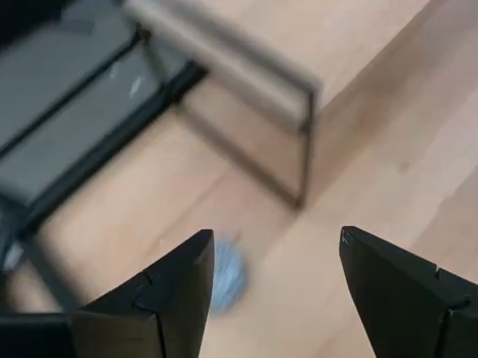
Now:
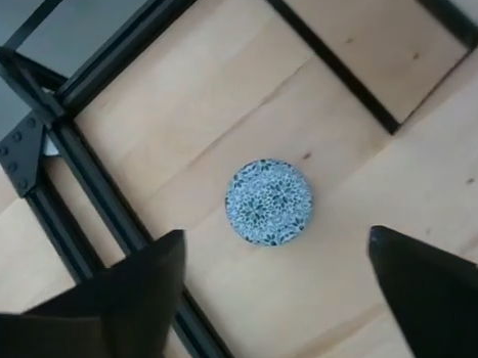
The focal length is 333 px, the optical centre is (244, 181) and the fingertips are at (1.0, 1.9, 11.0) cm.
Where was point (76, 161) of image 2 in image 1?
[37, 262]
